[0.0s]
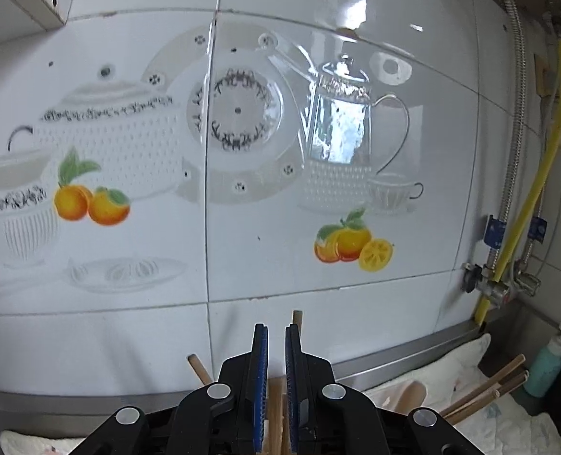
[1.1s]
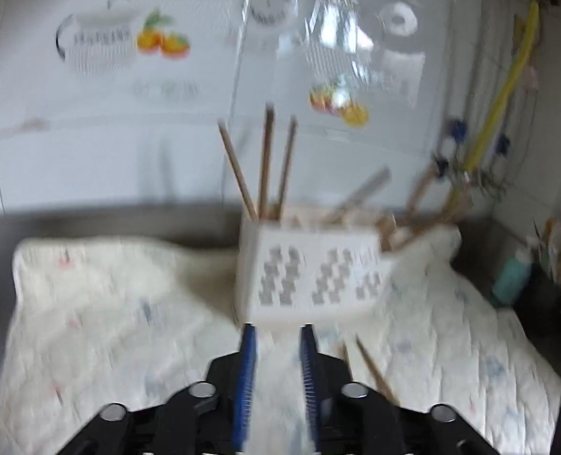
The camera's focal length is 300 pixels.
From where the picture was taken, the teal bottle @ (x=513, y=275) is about 47.6 cm away.
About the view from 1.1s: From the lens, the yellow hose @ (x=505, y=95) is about 37.9 cm away.
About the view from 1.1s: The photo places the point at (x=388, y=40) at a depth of 35.2 cm.
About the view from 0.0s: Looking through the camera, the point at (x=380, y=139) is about 26.7 cm away.
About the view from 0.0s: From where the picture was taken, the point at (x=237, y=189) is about 23.4 cm away.
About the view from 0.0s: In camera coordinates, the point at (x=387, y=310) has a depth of 33.8 cm.
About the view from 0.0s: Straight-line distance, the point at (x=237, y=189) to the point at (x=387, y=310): 23.6 cm.
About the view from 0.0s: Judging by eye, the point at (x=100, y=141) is 18.5 cm from the camera.
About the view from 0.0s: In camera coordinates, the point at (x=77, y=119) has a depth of 17.3 cm.
